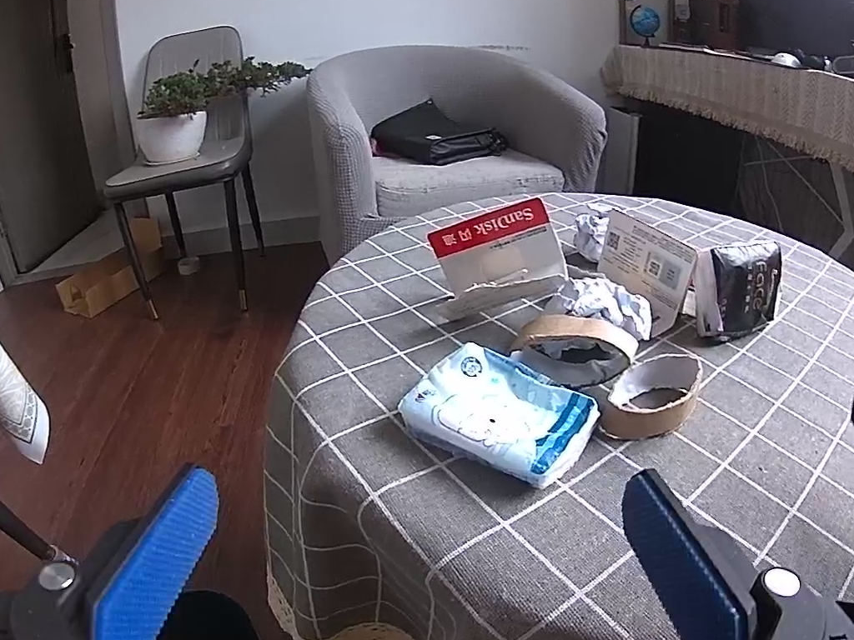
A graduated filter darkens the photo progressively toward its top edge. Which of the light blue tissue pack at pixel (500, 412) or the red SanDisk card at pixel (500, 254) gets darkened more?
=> the red SanDisk card
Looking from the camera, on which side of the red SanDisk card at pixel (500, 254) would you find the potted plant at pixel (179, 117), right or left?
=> left
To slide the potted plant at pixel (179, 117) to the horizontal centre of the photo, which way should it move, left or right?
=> right
